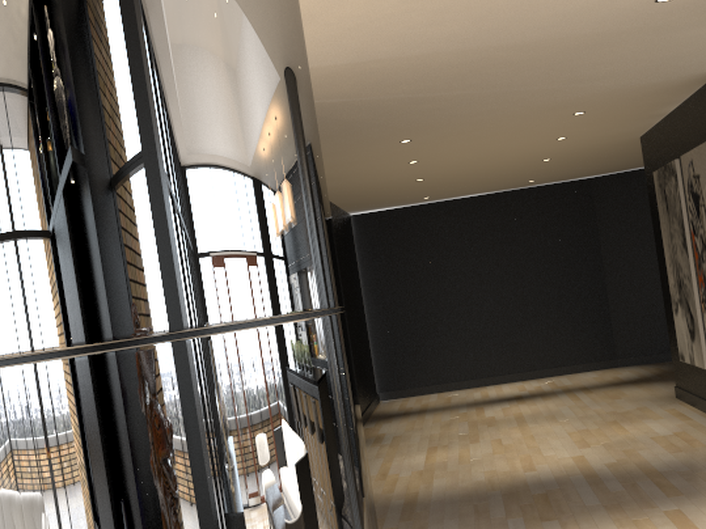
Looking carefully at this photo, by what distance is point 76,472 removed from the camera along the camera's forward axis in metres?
0.88

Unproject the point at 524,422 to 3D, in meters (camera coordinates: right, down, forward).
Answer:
(1.77, 1.63, 11.81)

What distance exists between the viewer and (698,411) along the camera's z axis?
10661mm

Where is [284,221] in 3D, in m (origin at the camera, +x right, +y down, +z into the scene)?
(-0.06, -0.04, 1.05)

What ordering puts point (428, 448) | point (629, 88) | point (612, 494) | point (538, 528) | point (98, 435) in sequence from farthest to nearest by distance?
point (428, 448) > point (629, 88) > point (612, 494) > point (538, 528) > point (98, 435)

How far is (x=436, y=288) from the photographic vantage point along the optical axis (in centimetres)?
1664

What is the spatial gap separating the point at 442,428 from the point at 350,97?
19.4 feet

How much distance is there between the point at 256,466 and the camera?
959 millimetres

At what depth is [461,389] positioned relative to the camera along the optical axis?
16563 mm

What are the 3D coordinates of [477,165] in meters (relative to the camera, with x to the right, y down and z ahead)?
(1.34, -1.06, 12.47)

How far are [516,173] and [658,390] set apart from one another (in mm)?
3164

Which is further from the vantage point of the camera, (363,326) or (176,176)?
(363,326)

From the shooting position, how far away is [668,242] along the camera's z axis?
36.2ft

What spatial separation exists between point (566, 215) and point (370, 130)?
8.35 meters

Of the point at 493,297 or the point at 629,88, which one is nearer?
the point at 629,88

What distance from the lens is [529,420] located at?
1186 centimetres

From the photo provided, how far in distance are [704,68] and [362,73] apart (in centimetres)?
292

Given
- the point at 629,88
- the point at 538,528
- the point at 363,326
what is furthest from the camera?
the point at 363,326

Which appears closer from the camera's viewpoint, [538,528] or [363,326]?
[538,528]

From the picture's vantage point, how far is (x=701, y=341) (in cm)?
1016

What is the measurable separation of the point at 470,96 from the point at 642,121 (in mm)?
3417

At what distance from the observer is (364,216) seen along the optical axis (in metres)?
16.8

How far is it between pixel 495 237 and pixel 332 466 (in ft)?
51.4
